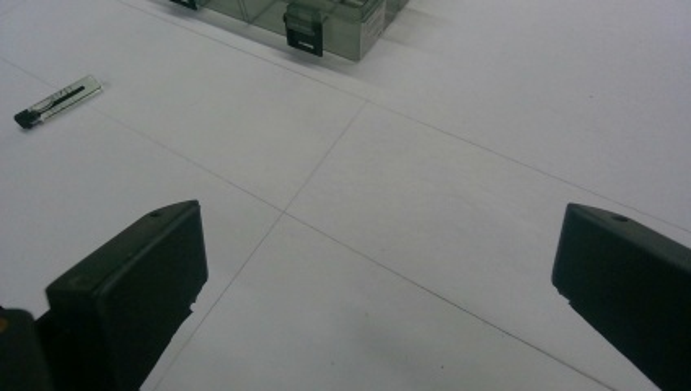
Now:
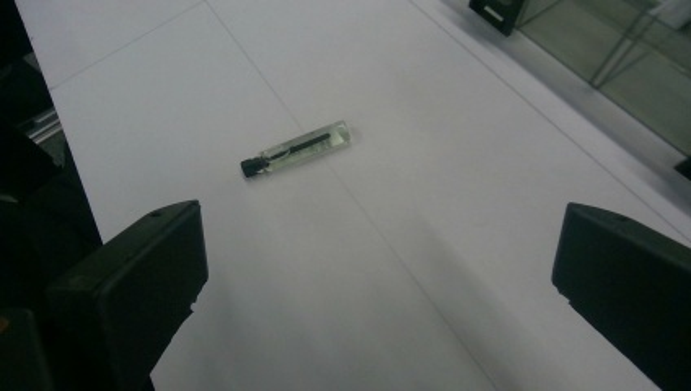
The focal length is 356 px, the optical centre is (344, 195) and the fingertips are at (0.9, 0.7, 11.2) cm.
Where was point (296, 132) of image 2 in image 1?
[52, 90]
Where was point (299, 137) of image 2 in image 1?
[57, 92]
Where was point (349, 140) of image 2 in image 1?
[101, 88]
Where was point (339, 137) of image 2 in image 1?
[92, 87]
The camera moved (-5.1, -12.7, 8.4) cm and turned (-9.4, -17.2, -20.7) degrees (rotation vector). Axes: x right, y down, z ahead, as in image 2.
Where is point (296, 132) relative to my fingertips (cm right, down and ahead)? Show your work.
In image 1: (52, 90)
Lens distortion: small
Corrected for the turn = (52, 90) rotated by (9.4, 17.2, 20.7) degrees = (240, -27)
Disparity in y = -27 − 132 = -159 px
Pixels from centre = -27 − 195 = -222 px
Depth = (focal length × move down − pixels from centre × move ahead) / disparity = (356 × (-12.7) − (-222) × 8.4) / (-159) = (-4521.2 − (-1864.8)) / (-159) = -2656.4 / (-159) = 16.7 cm
Right of the camera = (x − centre x) × depth / focal length = (296 − 344) × 16.7 / 356 = -2.3 cm
Down from the camera = (y − centre y) × depth / focal length = (132 − 195) × 16.7 / 356 = -3.0 cm
Offset = (right, down, depth) − fingertips = (-2.3, -3.0, 16.7) − (0.9, 0.7, 11.2) = (-3.2, -3.7, 5.5) cm
Between the fingers? no
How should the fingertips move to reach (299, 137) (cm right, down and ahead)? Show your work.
In image 1: (57, 92)
Lens distortion: small
Corrected for the turn = (57, 92) rotated by (9.4, 17.2, 20.7) degrees = (243, -24)
Disparity in y = -24 − 137 = -161 px
Pixels from centre = -24 − 195 = -219 px
Depth = (focal length × move down − pixels from centre × move ahead) / disparity = (356 × (-12.7) − (-219) × 8.4) / (-161) = (-4521.2 − (-1839.6)) / (-161) = -2681.6 / (-161) = 16.7 cm
Right of the camera = (x − centre x) × depth / focal length = (299 − 344) × 16.7 / 356 = -2.1 cm
Down from the camera = (y − centre y) × depth / focal length = (137 − 195) × 16.7 / 356 = -2.7 cm
Offset = (right, down, depth) − fingertips = (-2.1, -2.7, 16.7) − (0.9, 0.7, 11.2) = (-3.0, -3.4, 5.5) cm
Between the fingers? no
